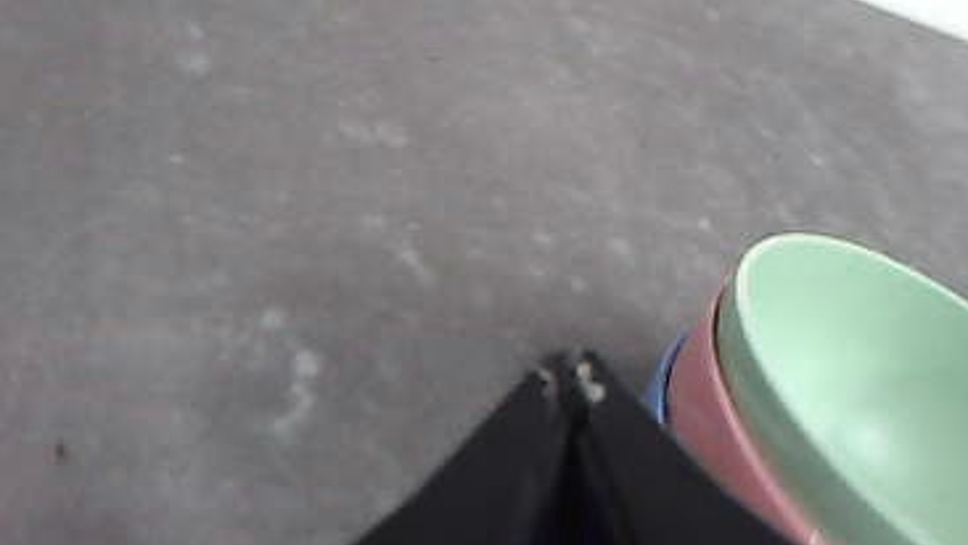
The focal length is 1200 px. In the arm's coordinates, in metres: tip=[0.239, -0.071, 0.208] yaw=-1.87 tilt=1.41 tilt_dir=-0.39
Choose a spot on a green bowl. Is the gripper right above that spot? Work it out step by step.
Green bowl: at (945, 440)
Going straight down, the gripper lands: below the image
Offset right in the image ~ 0.215 m
Offset up in the image ~ 0.205 m
Image right, in the arm's axes = (cos(yaw), sin(yaw)) = (cos(-1.87), sin(-1.87)) = (-0.295, -0.956)
Image up, in the arm's axes = (-sin(yaw), cos(yaw)) = (0.956, -0.295)
Move = offset right * image right + offset up * image up = 0.215 * (-0.295, -0.956) + 0.205 * (0.956, -0.295) = (0.133, -0.266) m
Target = tip + move = (0.239, -0.071) + (0.133, -0.266) = (0.372, -0.337) m
Distance to move = sqrt(0.133**2 + (-0.266)**2) = 0.297 m
Lined up (within 0.02 m)? 0.297 >= 0.02, so no
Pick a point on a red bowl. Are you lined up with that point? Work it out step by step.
Red bowl: at (741, 445)
Going straight down, the gripper lands: below the image
Offset right in the image ~ 0.104 m
Offset up in the image ~ 0.126 m
Image right, in the arm's axes = (cos(yaw), sin(yaw)) = (cos(-1.87), sin(-1.87)) = (-0.295, -0.956)
Image up, in the arm's axes = (-sin(yaw), cos(yaw)) = (0.956, -0.295)
Move = offset right * image right + offset up * image up = 0.104 * (-0.295, -0.956) + 0.126 * (0.956, -0.295) = (0.090, -0.137) m
Target = tip + move = (0.239, -0.071) + (0.090, -0.137) = (0.329, -0.208) m
Distance to move = sqrt(0.090**2 + (-0.137)**2) = 0.164 m
Lined up (within 0.02 m)? 0.164 >= 0.02, so no
